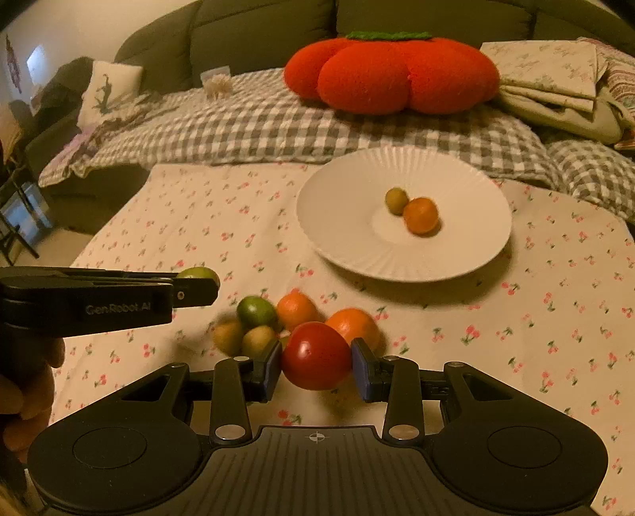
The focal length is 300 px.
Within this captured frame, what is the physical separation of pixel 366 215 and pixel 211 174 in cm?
28.7

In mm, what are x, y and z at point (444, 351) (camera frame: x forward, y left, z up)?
(206, -96, -58)

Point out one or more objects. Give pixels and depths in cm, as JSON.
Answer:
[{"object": "plate", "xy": [468, 254], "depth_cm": 22.9}]

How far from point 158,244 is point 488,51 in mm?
793

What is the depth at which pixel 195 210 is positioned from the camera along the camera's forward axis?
388mm

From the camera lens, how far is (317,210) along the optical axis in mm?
295

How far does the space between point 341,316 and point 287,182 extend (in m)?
0.24

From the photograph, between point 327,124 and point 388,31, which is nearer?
point 327,124

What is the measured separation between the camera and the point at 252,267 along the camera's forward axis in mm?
291

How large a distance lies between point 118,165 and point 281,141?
46.0 cm

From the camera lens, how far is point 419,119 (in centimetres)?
37.3

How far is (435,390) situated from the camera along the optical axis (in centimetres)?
8.5

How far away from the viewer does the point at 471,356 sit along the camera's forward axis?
0.20 m

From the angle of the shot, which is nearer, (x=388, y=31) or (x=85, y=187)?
(x=388, y=31)

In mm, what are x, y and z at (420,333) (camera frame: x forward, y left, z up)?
(220, -80, -46)

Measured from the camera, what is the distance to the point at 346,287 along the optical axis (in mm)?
262

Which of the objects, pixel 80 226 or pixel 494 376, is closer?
pixel 494 376

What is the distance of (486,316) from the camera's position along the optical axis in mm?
219
